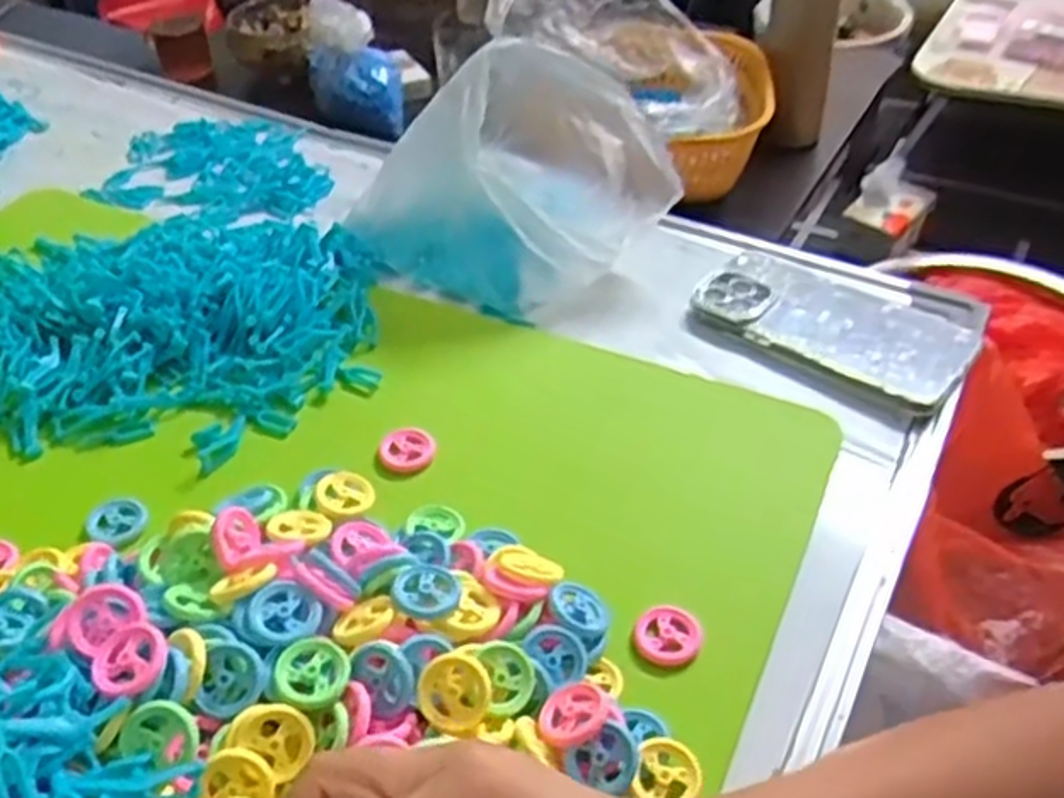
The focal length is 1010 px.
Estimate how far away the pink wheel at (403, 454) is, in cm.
55.0
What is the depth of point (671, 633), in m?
0.458
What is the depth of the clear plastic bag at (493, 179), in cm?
65.7
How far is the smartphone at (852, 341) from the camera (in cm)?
63.2
